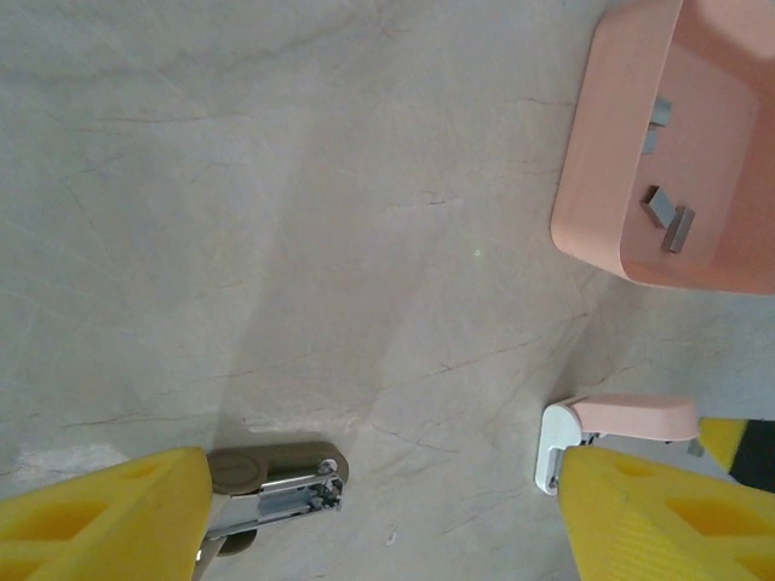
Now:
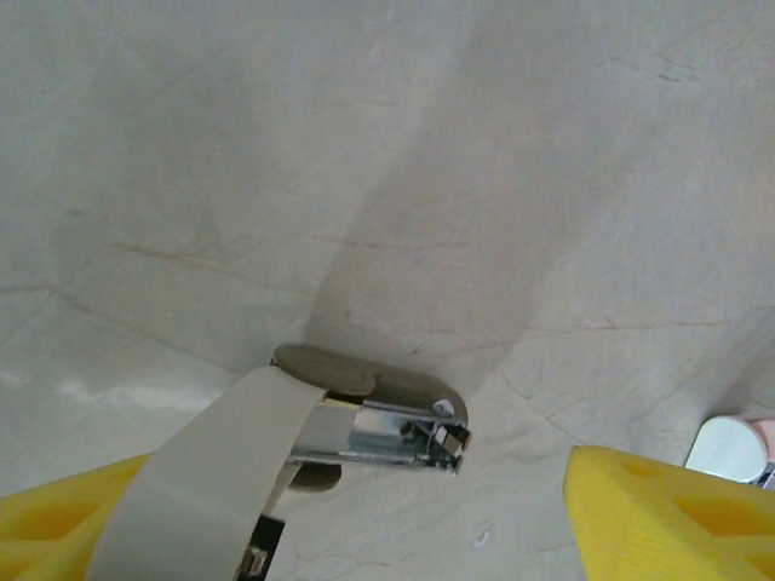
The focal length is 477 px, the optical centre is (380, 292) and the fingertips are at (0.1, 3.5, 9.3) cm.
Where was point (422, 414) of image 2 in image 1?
[307, 480]
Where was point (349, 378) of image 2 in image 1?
[245, 480]
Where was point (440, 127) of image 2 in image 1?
[276, 286]
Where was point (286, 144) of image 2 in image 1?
[172, 330]
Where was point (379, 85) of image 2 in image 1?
[227, 274]
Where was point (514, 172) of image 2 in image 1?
[339, 296]
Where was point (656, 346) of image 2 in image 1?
[488, 371]
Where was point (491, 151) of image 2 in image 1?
[318, 289]
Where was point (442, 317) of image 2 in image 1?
[314, 401]
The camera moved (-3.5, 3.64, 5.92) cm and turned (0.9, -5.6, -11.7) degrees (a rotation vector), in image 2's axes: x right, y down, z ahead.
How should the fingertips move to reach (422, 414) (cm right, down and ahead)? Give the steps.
In image 1: (307, 480)
Lens distortion: small
With the camera's turn undone = (307, 480) rotated by (-0.9, 5.6, 11.7) degrees = (317, 472)
Disparity in x = 317 - 422 = -105 px
Pixels from centre = 317 - 380 = -63 px
Depth = (focal length × move right - pixels from centre × move ahead) / disparity = (477 × (-3.5) - (-63) × 5.92) / (-105) = (-1669.5 - (-372.96)) / (-105) = -1296.54 / (-105) = 12.3 cm
Right of the camera = (x - centre x) × depth / focal length = (422 - 380) × 12.3 / 477 = 1.1 cm
Down from the camera = (y - centre y) × depth / focal length = (414 - 292) × 12.3 / 477 = 3.1 cm
From the fingertips = (right, down, depth) - fingertips = (1.1, 3.1, 12.3) - (0.1, 3.5, 9.3) = (1.0, -0.4, 3.0) cm
Between the fingers? no
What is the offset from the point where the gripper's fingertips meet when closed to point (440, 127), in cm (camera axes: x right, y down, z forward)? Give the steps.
In image 1: (276, 286)
Lens distortion: small
With the camera's turn undone = (276, 286) rotated by (-0.9, 5.6, 11.7) degrees = (326, 278)
Disparity in y = 278 - 127 = 151 px
Pixels from centre = 278 - 292 = -14 px
Depth = (focal length × move down - pixels from centre × move ahead) / disparity = (477 × 3.64 - (-14) × 5.92) / 151 = (1736.28 - (-82.88)) / 151 = 1819.16 / 151 = 12.0 cm
Right of the camera = (x - centre x) × depth / focal length = (440 - 380) × 12.0 / 477 = 1.5 cm
Down from the camera = (y - centre y) × depth / focal length = (127 - 292) × 12.0 / 477 = -4.2 cm
From the fingertips = (right, down, depth) - fingertips = (1.5, -4.2, 12.0) - (0.1, 3.5, 9.3) = (1.4, -7.7, 2.7) cm
Between the fingers? no
